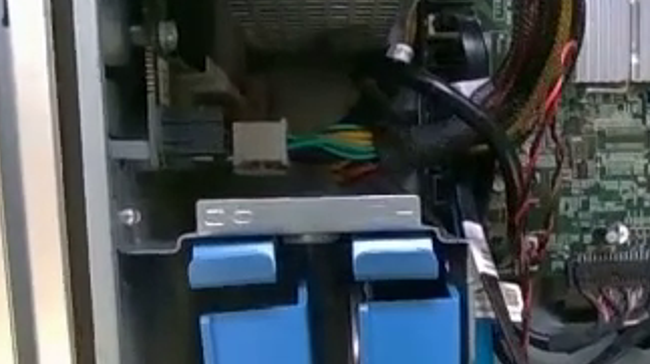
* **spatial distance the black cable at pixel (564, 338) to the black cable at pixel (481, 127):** 11.5 centimetres
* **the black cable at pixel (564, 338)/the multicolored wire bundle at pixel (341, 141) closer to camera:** The multicolored wire bundle
